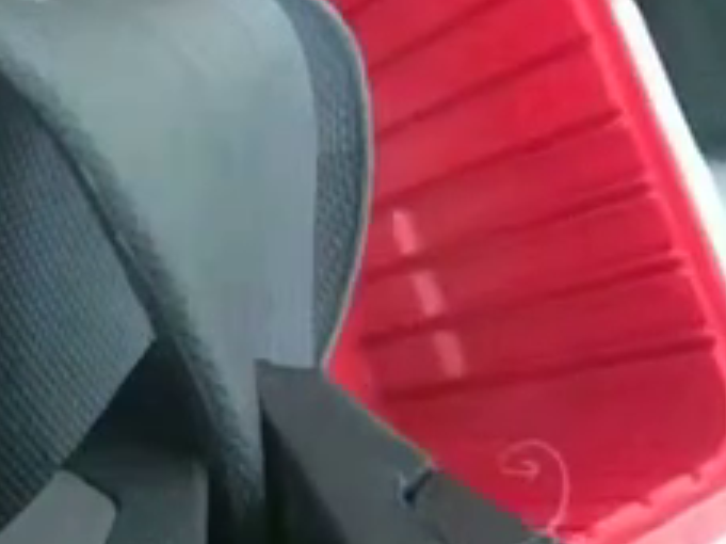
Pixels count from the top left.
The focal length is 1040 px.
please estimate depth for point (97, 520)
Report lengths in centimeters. Close to 6.5 cm.
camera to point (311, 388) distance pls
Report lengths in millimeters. Approximately 92 mm.
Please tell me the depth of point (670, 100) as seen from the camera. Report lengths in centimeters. Its depth is about 45.7 cm.
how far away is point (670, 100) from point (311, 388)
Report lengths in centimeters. They're about 39.4 cm apart.
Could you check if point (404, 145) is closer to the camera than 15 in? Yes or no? No.
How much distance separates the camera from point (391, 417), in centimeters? 56.0 cm or so.
